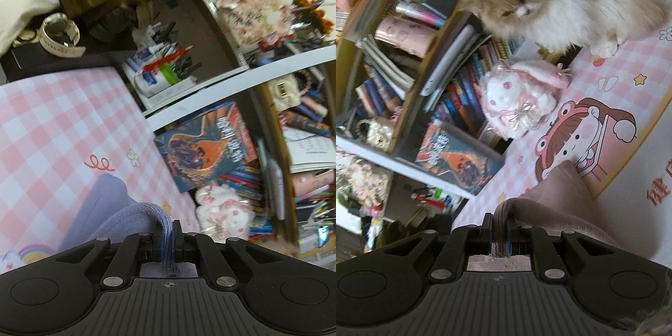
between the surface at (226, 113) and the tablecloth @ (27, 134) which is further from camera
the surface at (226, 113)
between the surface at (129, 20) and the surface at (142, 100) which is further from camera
the surface at (142, 100)
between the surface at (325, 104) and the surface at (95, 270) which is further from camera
the surface at (325, 104)
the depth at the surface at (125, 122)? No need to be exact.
0.40 meters
